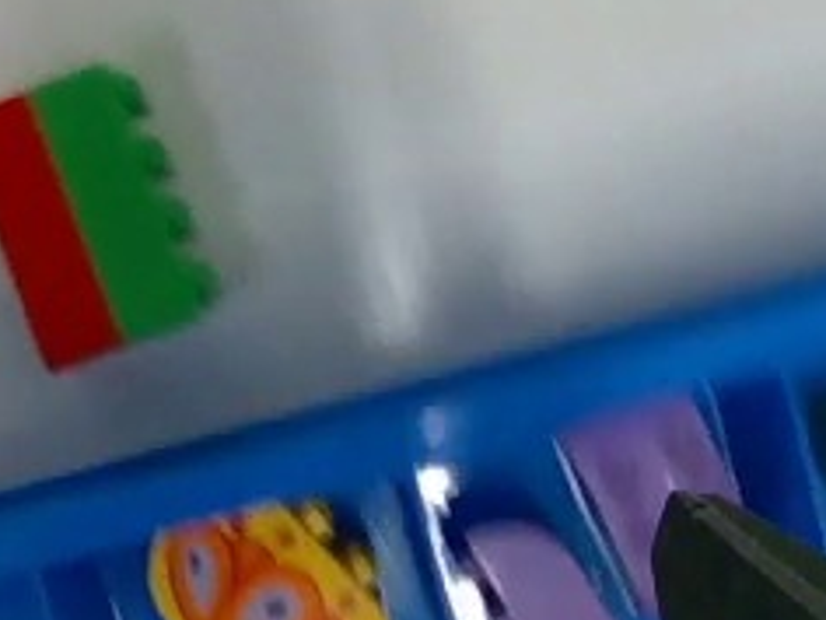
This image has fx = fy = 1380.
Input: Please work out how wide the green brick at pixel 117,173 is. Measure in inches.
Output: 0.8 inches.
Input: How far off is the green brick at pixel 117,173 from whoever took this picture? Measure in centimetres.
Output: 31.7 centimetres.
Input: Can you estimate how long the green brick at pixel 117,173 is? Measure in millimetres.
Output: 63 millimetres.
